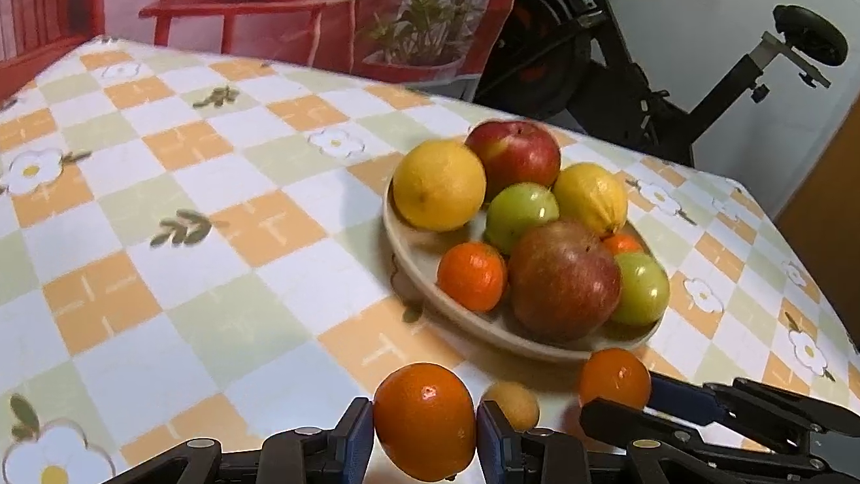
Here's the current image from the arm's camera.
1. Please report the distance between the lens and the lemon seen at (440, 182). A rough figure will do. Tell me briefly.
I'd estimate 28 cm.
2. Would you say the lemon seen at (440, 182) is wider than 2 cm? (Y/N)
Y.
3. Say which is more distant from the camera: the exercise bike seen at (542, 69) or the green round fruit seen at (644, 279). Tell me briefly.
The exercise bike is the farther one.
4. Depth estimate for the red apple seen at (517, 152), please. A rough figure will do. Tell me briefly.
Around 31 cm.
